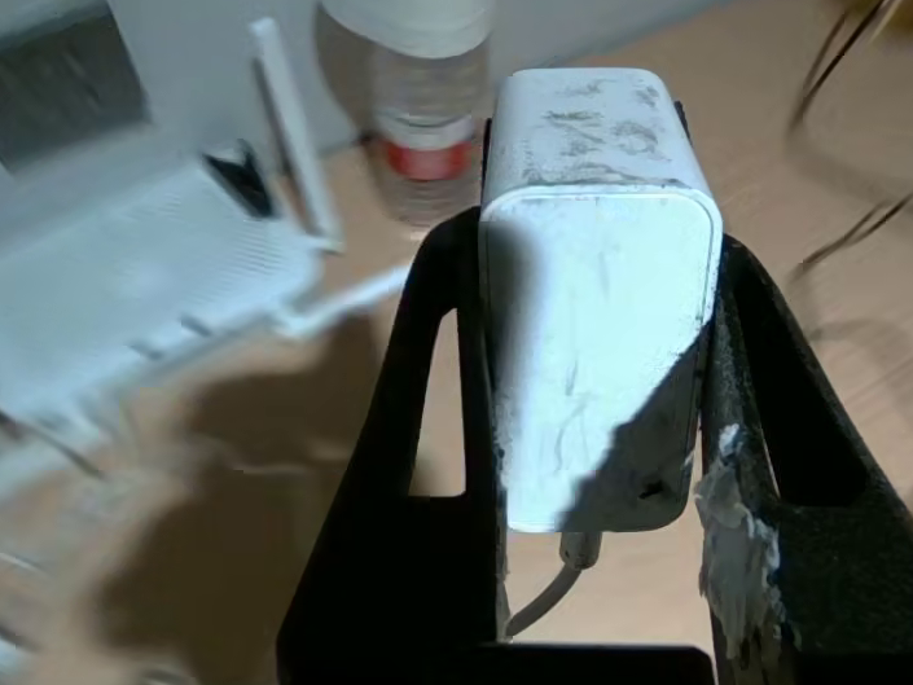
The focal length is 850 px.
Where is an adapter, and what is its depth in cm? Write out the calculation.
Position in the image: (597, 324)
Edges: (484, 302), (714, 302)
Apparent span = 714 - 484 = 230 px
Real span ≈ 2.9 cm
Distance = focal length · real span / apparent span = 850 · 2.9 / 230 = 10.7 cm
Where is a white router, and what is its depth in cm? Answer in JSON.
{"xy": [126, 280], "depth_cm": 54.4}
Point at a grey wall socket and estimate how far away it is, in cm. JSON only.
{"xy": [40, 80], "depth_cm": 46.6}
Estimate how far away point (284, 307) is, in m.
0.577
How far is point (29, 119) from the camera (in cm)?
47.9
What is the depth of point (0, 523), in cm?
48.7
